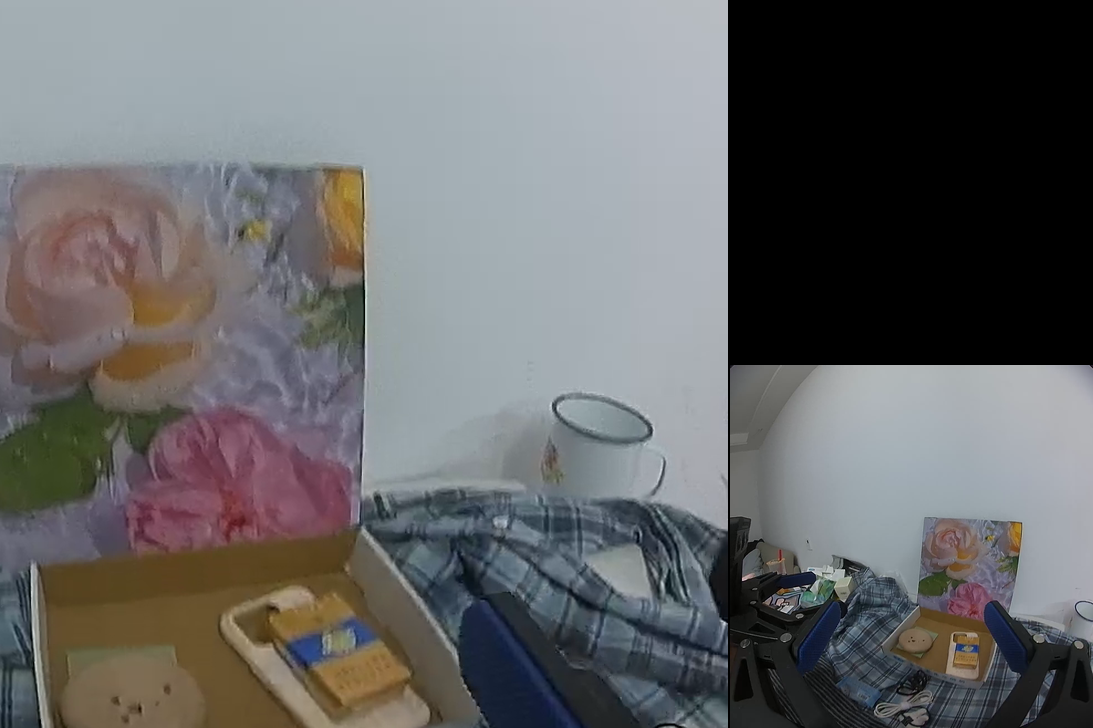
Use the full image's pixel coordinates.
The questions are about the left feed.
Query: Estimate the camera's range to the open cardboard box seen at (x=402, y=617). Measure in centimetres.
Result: about 44.4 cm
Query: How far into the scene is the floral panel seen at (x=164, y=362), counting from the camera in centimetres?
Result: about 47.1 cm
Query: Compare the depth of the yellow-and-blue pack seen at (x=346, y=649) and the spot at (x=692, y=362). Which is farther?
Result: the spot at (x=692, y=362)
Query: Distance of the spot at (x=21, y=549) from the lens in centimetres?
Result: about 44.0 cm
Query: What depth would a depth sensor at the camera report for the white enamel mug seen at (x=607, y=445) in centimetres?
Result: about 60.2 cm
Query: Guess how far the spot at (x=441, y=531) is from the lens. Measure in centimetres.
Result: about 53.8 cm
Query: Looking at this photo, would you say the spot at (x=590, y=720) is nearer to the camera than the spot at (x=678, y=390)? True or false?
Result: true
